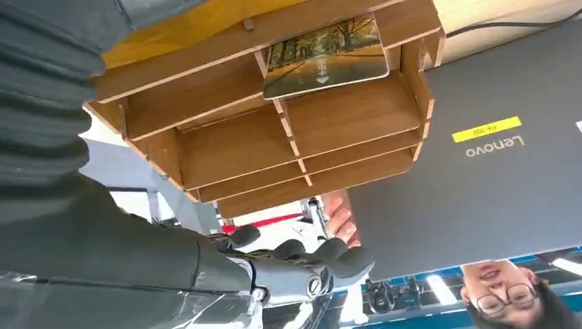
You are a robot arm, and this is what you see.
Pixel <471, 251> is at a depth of thirty-two centimetres.
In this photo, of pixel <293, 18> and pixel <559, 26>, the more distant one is pixel <559, 26>.
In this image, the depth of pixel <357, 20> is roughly fifteen centimetres.
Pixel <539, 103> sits thirty-three centimetres from the camera.
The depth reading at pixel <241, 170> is twenty-four centimetres.
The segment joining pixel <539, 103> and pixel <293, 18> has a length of thirty-three centimetres.
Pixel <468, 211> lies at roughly thirty-three centimetres from the camera.
